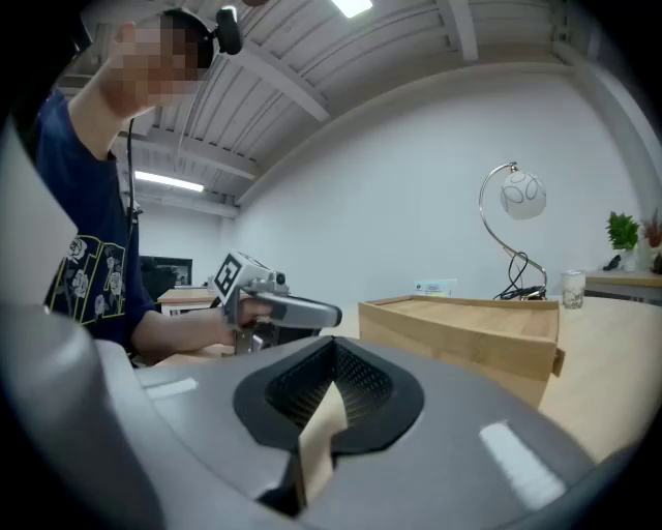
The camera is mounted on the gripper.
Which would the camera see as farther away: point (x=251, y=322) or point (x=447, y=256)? point (x=447, y=256)
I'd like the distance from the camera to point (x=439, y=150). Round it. 0.92m
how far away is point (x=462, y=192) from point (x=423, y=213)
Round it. 0.33m
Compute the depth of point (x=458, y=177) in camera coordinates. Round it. 0.86m
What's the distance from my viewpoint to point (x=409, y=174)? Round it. 1.07m
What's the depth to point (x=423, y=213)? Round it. 1.02m
